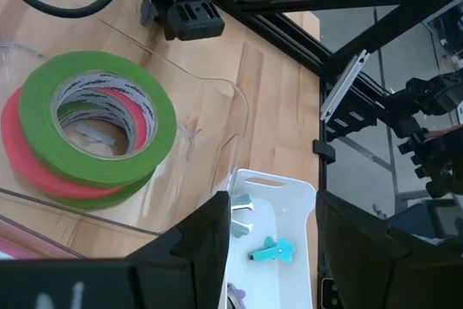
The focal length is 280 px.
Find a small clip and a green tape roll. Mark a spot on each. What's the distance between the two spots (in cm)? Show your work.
Small clip: at (279, 250), depth ≈ 35.4 cm
Green tape roll: at (81, 69), depth ≈ 23.5 cm
Difference across the image ≈ 26.4 cm
Depth difference = 35.4 − 23.5 = 11.9 cm
Total distance = √(difference across the image² + depth difference²) = √(26.4² + 11.9²) = 29.0 cm
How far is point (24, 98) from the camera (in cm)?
20.4
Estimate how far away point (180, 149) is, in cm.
35.6
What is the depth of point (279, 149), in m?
0.461
